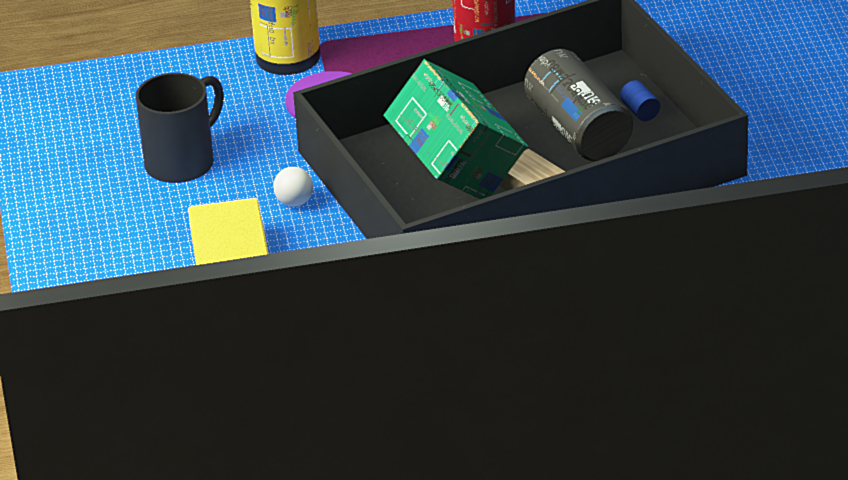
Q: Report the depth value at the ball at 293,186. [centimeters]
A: Roughly 326 cm.
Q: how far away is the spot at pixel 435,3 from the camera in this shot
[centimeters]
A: Roughly 476 cm.
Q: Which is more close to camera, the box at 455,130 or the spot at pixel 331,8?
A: The box at 455,130.
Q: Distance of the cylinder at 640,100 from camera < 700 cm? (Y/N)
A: Y.
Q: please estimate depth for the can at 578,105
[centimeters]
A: Roughly 330 cm.
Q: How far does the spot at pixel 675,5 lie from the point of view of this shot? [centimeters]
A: Roughly 354 cm.
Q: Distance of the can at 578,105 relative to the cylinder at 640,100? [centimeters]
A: Roughly 9 cm.
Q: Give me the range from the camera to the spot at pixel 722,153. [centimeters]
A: Roughly 326 cm.
